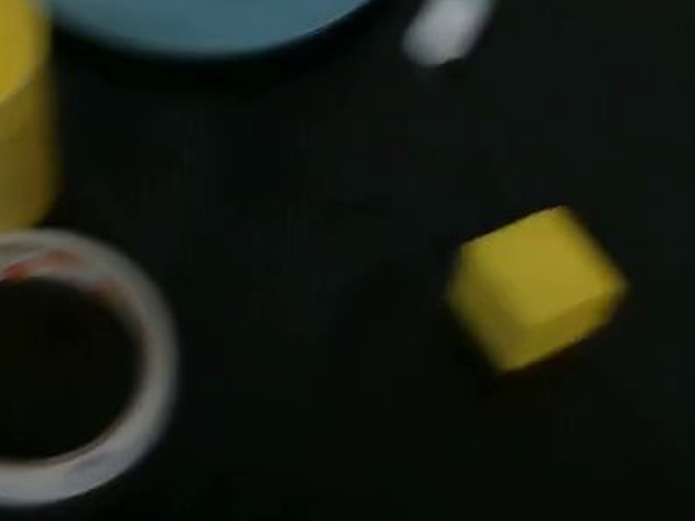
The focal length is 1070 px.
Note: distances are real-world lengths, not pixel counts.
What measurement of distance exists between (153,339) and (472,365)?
0.120m

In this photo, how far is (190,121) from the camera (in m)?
0.445

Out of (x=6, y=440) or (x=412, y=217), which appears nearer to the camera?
(x=6, y=440)

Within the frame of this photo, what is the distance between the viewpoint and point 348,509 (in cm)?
36.4

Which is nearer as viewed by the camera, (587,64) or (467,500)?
(467,500)

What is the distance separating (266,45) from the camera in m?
0.470

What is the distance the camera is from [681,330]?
42.2 centimetres

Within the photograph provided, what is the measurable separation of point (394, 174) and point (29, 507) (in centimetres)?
19.6

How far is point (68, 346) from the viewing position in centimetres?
38.1

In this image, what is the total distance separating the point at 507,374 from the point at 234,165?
5.41 inches

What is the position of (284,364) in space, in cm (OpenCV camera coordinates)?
(-2.3, 3.8, 39.0)

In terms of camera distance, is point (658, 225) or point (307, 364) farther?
point (658, 225)

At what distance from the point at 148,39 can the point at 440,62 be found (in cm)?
12.7

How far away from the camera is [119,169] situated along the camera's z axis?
0.426 m

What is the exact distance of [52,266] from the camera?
1.277ft

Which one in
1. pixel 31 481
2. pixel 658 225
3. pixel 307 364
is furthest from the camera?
pixel 658 225

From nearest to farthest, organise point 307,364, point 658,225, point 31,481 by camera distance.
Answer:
point 31,481, point 307,364, point 658,225

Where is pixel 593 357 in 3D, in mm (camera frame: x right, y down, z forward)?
(93, 37, 410)

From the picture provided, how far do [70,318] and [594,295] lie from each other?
0.188 meters

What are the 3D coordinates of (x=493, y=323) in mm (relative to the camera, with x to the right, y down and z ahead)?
(53, 23, 390)

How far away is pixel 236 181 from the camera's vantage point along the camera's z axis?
0.431m

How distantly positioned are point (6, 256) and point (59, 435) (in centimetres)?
6.9

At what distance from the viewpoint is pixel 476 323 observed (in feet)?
1.321
